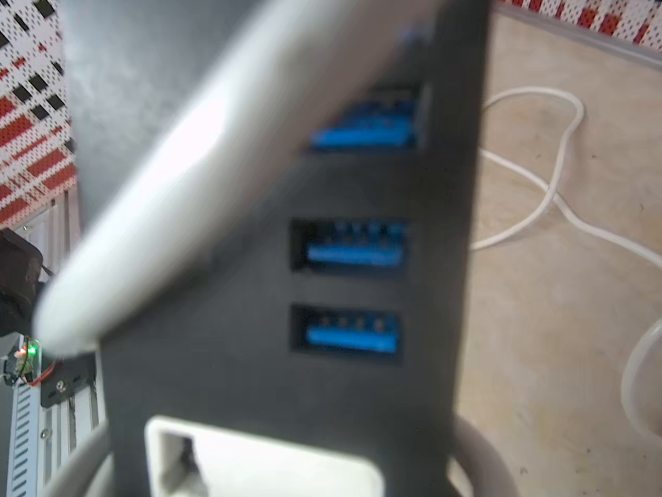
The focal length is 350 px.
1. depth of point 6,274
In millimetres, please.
~326 millimetres
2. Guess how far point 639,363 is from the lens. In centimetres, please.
~30.5 centimetres
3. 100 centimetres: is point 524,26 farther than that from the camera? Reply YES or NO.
NO
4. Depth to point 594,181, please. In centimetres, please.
~39.9 centimetres
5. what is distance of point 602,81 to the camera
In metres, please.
~0.469 metres
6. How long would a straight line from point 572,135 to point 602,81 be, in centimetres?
~9.0 centimetres
